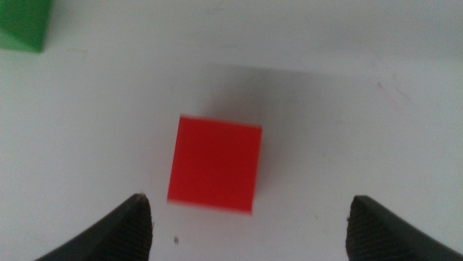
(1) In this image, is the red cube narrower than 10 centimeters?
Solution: Yes.
